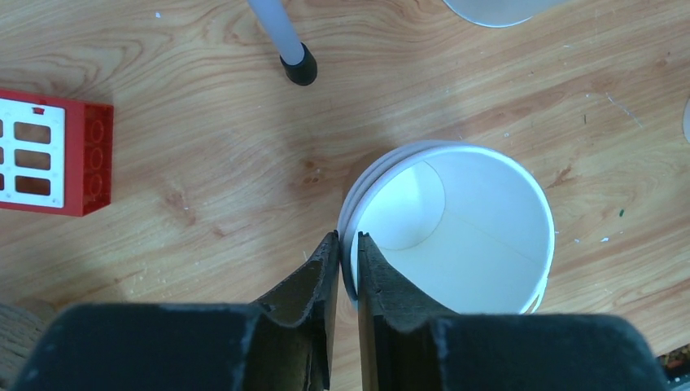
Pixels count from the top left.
Prompt: Is the red block found on the right side of the jaws from the camera's view? (yes/no)
Response: no

Prompt: How much approach distance remains between the fingertips and the red block? Tell me briefly.
Response: About 6.3 centimetres.

